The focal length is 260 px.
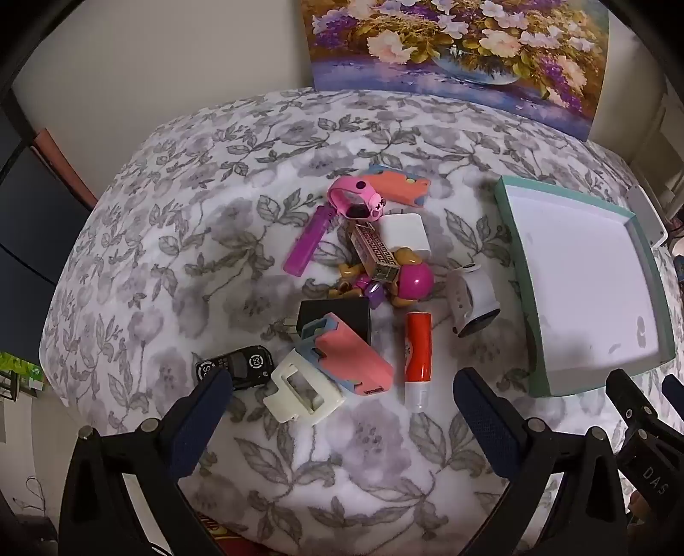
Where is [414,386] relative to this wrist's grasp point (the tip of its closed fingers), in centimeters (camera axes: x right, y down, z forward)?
(5.4, 3.2, 4.6)

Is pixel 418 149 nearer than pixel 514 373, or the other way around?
pixel 514 373

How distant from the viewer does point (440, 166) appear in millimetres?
279

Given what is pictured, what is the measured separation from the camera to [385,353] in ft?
0.672

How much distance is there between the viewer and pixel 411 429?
17.7 centimetres

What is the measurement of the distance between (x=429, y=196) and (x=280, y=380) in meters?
0.236

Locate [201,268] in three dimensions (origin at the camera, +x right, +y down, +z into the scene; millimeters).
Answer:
(-154, -28, 261)

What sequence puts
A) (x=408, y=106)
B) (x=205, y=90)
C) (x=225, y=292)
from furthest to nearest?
(x=205, y=90) → (x=408, y=106) → (x=225, y=292)

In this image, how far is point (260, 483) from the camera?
6.67 inches

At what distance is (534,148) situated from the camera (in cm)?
28.7

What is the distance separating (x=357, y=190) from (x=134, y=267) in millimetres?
315

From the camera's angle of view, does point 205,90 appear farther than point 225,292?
Yes

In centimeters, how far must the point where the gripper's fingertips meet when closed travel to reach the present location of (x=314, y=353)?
3.6

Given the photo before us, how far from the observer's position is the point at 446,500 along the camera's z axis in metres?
0.147

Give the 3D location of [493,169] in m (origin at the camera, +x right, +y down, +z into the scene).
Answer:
(0.198, -0.163, 0.273)

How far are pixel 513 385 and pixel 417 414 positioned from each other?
88 millimetres

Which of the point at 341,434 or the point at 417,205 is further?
the point at 417,205

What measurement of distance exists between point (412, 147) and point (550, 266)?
0.226m

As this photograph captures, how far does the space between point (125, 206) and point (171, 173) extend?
116mm

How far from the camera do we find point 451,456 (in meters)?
0.163

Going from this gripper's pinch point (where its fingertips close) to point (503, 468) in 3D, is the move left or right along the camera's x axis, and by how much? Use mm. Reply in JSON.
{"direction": "right", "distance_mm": 51}

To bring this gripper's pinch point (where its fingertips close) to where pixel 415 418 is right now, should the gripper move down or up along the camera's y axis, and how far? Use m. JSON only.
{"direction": "down", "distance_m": 0.061}

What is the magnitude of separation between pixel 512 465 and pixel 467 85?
0.539m

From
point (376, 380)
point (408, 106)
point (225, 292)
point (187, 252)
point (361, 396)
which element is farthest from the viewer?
point (408, 106)

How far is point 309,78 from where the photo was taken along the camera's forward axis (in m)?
0.422

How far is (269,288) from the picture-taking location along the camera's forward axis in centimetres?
24.1

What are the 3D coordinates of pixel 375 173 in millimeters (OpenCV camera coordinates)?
(36, -128, 259)
